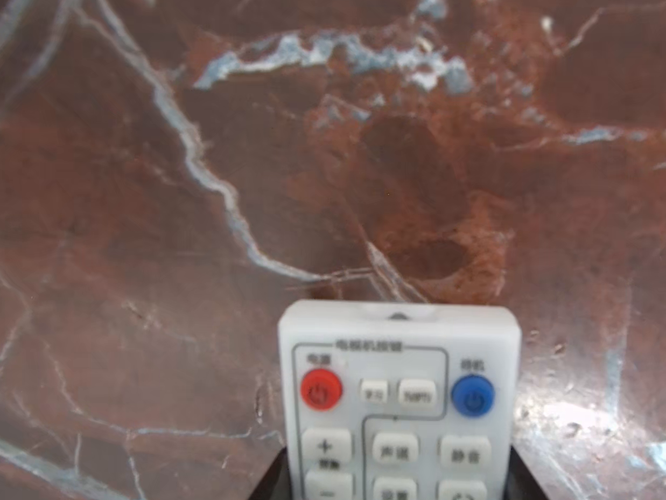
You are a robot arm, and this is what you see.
1. What's the distance from my viewpoint to the spot at 530,358 in cm? Leave out the unit.
8.0
2. Is the spot at 83,314 in front of the spot at 471,130, as seen from the camera?
No.
3. quick q: the spot at 39,318 under 20 cm from the cam?
Yes.
4. How far apart are the spot at 471,130 and the spot at 530,358 in real space, point to point in cm? Leave out the unit.
5.2
5. Looking at this photo, what's the depth of the spot at 337,382 in cm? Leave out the unit.
7.4
6. In this picture, how far from the camera is the spot at 160,15 in cm? Leave out the unit.
8.1
